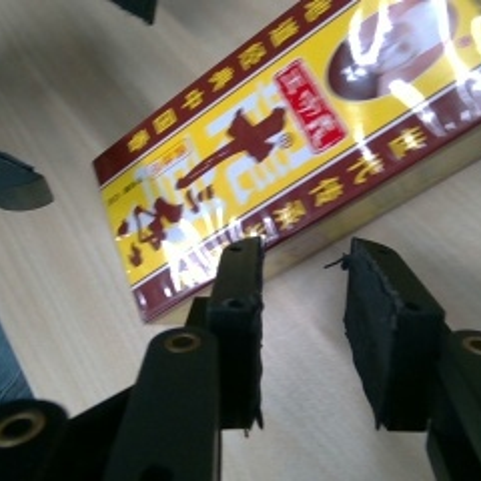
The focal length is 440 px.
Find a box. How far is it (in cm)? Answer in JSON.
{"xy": [375, 91], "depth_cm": 10.6}
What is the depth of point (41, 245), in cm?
18.2
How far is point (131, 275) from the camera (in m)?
0.127
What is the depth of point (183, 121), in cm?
12.9
